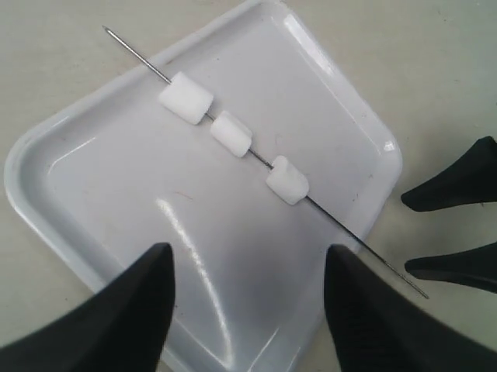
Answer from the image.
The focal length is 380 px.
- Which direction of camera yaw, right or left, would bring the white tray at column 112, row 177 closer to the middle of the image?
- Left
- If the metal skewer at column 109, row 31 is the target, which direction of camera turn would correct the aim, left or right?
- Left
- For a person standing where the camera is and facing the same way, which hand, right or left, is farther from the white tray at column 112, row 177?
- Right
